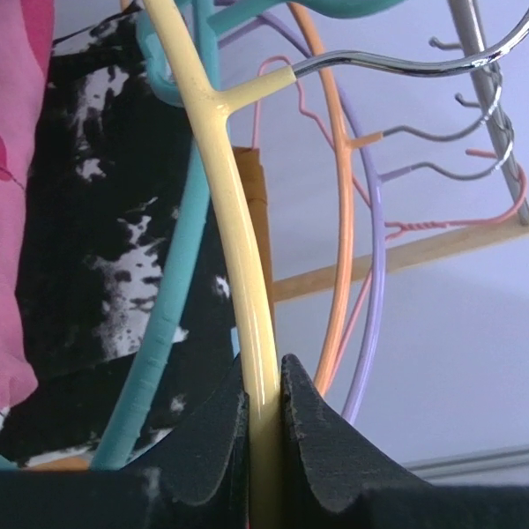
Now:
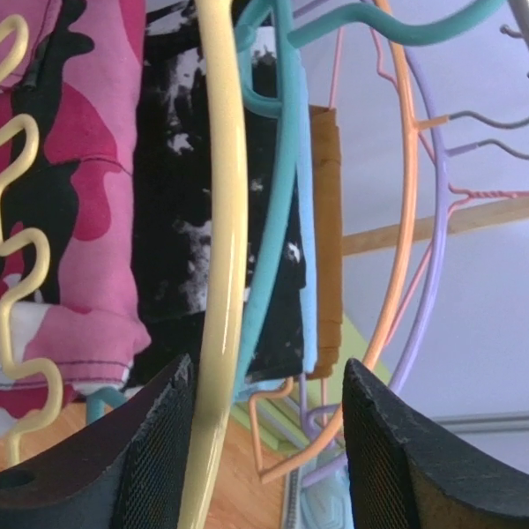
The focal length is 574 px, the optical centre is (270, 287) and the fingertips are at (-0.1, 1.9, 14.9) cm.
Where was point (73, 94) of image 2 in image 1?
out of view
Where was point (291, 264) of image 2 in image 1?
[219, 300]
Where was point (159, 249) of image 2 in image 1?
[68, 290]
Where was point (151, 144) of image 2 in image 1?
[56, 171]
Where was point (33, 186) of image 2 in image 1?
out of view
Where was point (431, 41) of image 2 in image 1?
[368, 12]
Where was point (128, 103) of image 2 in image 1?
[24, 108]
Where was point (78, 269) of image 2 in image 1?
out of view
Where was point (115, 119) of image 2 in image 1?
[6, 122]
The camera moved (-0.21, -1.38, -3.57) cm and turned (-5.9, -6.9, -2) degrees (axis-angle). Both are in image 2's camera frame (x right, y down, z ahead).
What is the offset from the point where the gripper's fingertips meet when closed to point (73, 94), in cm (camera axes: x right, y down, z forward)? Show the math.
Match in image 1: out of view, so can't triangulate
Depth by eye: about 26.2 cm
Right of the camera = (x - centre x) * depth / focal length = (73 - 270) * 26.2 / 574 = -9.0 cm
Down from the camera = (y - centre y) * depth / focal length = (94 - 287) * 26.2 / 574 = -8.8 cm
Offset = (right, down, depth) - fingertips = (-9.0, -8.8, 26.2) - (-0.1, 1.9, 14.9) = (-8.9, -10.7, 11.3) cm
Would closing now pinch that exact spot? no
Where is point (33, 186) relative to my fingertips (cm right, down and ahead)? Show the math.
Match in image 1: out of view, so can't triangulate
Depth by eye: about 24.7 cm
Right of the camera = (x - centre x) * depth / focal length = (33 - 270) * 24.7 / 574 = -10.2 cm
Down from the camera = (y - centre y) * depth / focal length = (186 - 287) * 24.7 / 574 = -4.3 cm
Offset = (right, down, depth) - fingertips = (-10.2, -4.3, 24.7) - (-0.1, 1.9, 14.9) = (-10.1, -6.2, 9.8) cm
Would closing now pinch that exact spot? no
